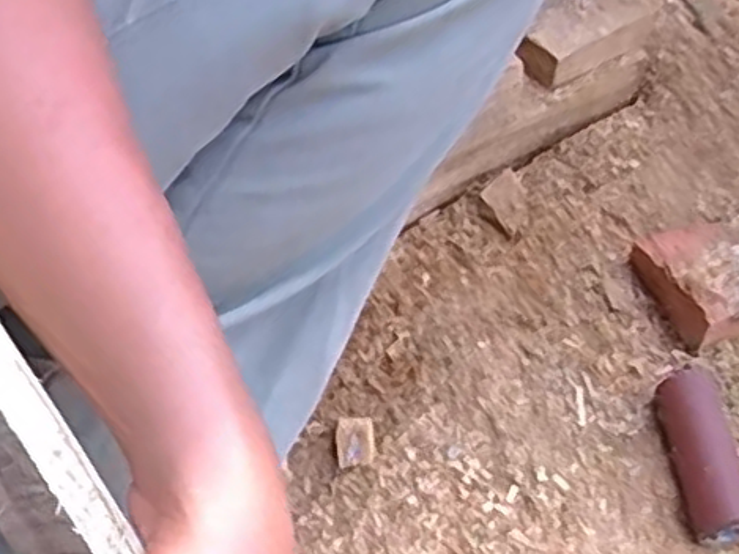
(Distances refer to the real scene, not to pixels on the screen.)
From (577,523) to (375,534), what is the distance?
0.408ft

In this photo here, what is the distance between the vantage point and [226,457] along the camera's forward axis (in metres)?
0.267

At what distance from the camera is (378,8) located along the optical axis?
335 mm

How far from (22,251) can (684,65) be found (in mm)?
642

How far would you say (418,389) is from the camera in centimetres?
59.7

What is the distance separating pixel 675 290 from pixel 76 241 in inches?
18.49

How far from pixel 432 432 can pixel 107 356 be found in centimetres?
33.3

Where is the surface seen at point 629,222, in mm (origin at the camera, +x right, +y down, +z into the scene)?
(200, -41, 704)

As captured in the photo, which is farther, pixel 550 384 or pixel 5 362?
pixel 550 384

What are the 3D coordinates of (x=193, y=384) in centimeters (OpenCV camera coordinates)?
(-5.2, 3.2, 26.8)

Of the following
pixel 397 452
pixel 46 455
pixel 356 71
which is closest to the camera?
pixel 46 455

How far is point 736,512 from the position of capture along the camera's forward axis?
20.44 inches

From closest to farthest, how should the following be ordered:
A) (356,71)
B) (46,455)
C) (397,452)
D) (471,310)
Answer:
(46,455) < (356,71) < (397,452) < (471,310)

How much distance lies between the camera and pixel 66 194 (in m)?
0.270

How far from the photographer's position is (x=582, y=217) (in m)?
0.698

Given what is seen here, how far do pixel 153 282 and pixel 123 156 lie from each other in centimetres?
4.0

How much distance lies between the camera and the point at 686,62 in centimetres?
77.7

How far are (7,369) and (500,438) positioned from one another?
14.47 inches

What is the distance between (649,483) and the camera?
1.860 ft

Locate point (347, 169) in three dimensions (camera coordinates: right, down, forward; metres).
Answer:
(-0.009, -0.042, 0.366)

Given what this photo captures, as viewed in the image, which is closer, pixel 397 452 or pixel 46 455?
pixel 46 455

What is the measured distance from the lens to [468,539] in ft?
1.760

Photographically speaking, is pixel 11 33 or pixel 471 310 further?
pixel 471 310
